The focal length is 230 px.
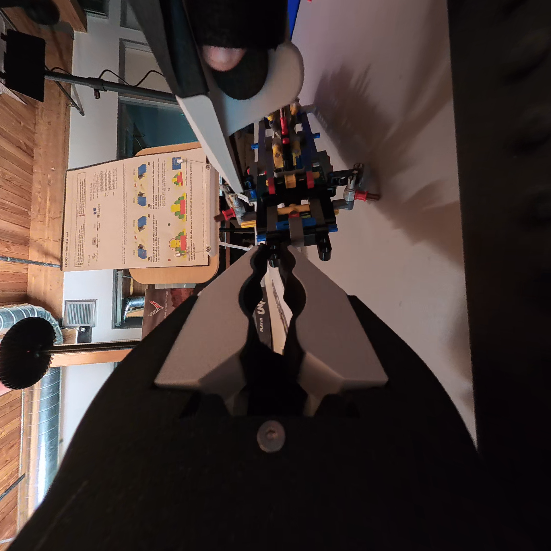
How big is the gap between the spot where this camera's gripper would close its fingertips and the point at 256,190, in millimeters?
46

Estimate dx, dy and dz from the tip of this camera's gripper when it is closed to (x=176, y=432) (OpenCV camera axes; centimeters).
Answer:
(-2.1, 4.8, -10.2)

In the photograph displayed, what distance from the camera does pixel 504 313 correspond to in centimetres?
7.2

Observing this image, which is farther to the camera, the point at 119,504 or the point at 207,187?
the point at 207,187

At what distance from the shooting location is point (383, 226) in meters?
0.154

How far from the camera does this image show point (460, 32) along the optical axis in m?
0.086

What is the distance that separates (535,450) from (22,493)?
4.911m

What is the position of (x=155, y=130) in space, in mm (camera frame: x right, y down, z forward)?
(-2236, -2694, 4294)

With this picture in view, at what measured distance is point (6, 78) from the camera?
1.947ft

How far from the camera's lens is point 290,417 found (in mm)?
53

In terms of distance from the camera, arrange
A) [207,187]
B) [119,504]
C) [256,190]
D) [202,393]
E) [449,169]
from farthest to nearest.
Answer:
1. [207,187]
2. [256,190]
3. [449,169]
4. [202,393]
5. [119,504]

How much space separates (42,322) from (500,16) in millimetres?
2097

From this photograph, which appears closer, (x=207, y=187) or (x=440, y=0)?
(x=440, y=0)

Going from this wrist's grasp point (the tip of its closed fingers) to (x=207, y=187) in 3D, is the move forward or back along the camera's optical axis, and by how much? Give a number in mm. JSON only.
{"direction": "forward", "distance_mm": 375}

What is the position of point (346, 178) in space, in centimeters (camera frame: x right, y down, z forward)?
(4.7, -6.4, 15.3)

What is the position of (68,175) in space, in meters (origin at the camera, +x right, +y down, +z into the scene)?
(-0.579, -0.280, 0.647)

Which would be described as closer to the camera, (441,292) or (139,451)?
(139,451)

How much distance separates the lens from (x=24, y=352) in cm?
133.2

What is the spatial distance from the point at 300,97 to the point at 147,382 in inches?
14.80

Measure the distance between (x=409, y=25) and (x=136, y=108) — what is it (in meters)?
5.517

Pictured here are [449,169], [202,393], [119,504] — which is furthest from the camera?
[449,169]

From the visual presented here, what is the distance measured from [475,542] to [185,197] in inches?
24.39

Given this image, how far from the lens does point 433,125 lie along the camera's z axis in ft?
0.385

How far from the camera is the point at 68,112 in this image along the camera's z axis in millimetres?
3575

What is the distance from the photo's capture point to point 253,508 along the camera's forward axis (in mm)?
40

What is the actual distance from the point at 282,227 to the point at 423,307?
0.296 feet

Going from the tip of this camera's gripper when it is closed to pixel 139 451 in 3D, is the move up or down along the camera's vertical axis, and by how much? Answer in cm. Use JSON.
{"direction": "down", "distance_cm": 5.0}
